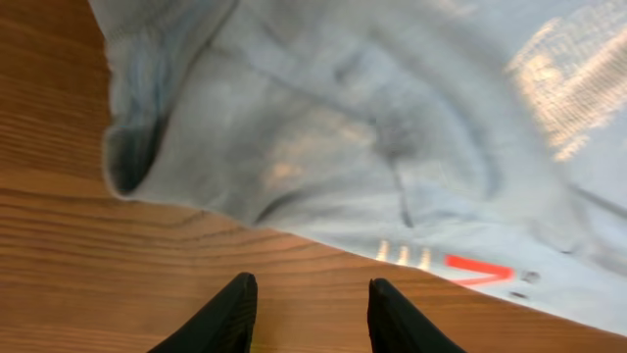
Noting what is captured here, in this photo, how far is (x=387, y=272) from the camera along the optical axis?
0.694 feet

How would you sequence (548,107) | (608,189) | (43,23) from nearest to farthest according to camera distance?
(43,23)
(548,107)
(608,189)

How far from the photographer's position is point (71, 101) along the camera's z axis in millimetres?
136

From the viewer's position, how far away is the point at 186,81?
13.7cm

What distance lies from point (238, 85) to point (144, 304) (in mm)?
158

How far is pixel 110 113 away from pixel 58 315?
0.491ft

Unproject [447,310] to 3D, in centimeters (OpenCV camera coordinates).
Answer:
(10.0, 10.1, 23.9)

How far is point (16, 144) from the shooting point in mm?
144

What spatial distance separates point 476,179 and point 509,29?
0.254 feet

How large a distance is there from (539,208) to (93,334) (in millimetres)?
302

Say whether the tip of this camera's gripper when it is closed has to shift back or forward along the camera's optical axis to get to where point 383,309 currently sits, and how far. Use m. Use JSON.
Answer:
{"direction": "back", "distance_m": 0.019}

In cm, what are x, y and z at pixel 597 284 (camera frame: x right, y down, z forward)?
(21.5, 8.2, 24.0)

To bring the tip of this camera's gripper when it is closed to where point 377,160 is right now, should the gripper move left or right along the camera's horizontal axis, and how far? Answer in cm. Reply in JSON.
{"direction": "right", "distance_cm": 3.4}

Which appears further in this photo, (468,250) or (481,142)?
(468,250)

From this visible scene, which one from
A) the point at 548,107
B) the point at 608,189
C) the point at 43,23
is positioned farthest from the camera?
the point at 608,189

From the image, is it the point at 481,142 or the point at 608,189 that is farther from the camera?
the point at 608,189

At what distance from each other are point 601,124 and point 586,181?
0.04 metres

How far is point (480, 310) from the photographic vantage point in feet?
0.80

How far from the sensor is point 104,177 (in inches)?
6.15

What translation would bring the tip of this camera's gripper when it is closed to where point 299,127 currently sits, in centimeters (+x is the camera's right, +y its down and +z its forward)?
(-0.6, -5.7, 5.7)

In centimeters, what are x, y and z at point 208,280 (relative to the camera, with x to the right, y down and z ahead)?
(-6.7, 6.5, 19.9)

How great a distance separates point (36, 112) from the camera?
13.7 cm

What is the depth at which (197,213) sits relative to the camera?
0.17 metres

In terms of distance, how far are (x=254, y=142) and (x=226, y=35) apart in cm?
4.8

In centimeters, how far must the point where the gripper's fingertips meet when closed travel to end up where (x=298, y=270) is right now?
11.0

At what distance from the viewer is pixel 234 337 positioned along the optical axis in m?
0.07

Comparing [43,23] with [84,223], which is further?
[84,223]
